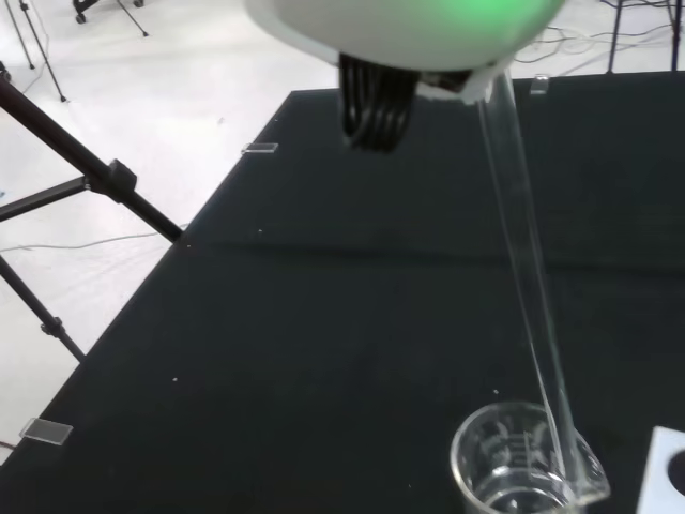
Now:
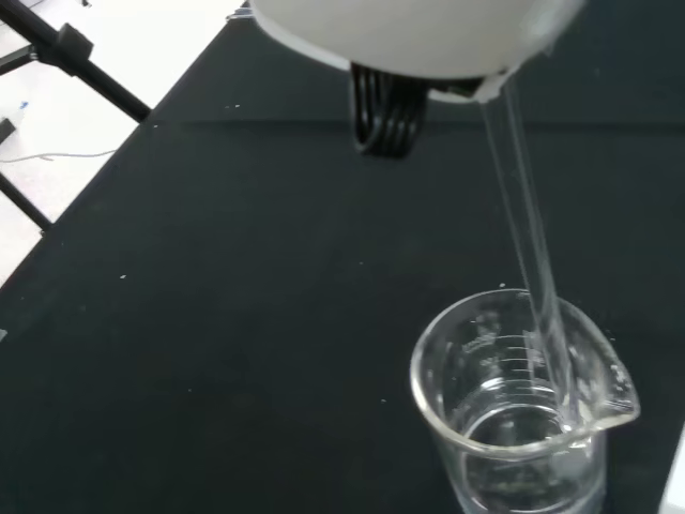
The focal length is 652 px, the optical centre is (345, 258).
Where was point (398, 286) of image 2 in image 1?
[414, 391]
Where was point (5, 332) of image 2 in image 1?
[71, 427]
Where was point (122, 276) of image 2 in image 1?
[174, 379]
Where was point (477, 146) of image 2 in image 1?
[468, 275]
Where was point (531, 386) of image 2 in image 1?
[529, 474]
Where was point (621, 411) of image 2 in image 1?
[597, 490]
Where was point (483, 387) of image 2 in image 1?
[494, 473]
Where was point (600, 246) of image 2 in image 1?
[570, 361]
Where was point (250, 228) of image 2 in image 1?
[284, 339]
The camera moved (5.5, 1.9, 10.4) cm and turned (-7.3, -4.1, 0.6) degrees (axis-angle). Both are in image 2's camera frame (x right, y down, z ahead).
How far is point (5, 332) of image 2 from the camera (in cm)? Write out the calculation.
In image 1: (71, 427)
Lens distortion: small
Without the rotation = (71, 427) rotated by (7.3, 4.1, -0.6) degrees = (131, 340)
Disparity in x = 131 - 5 = 126 px
Pixels from centre = 131 - 345 = -214 px
Depth = (focal length × move right - pixels from centre × move ahead) / disparity = (652 × 5.5 - (-214) × 10.4) / 126 = (3586 - (-2225.6)) / 126 = 5811.6 / 126 = 46.1 cm
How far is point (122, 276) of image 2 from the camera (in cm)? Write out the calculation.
In image 1: (174, 379)
Lens distortion: small
Without the rotation = (174, 379) rotated by (7.3, 4.1, -0.6) degrees = (226, 295)
Disparity in x = 226 - 122 = 104 px
Pixels from centre = 226 - 345 = -119 px
Depth = (focal length × move right - pixels from centre × move ahead) / disparity = (652 × 5.5 - (-119) × 10.4) / 104 = (3586 - (-1237.6)) / 104 = 4823.6 / 104 = 46.4 cm
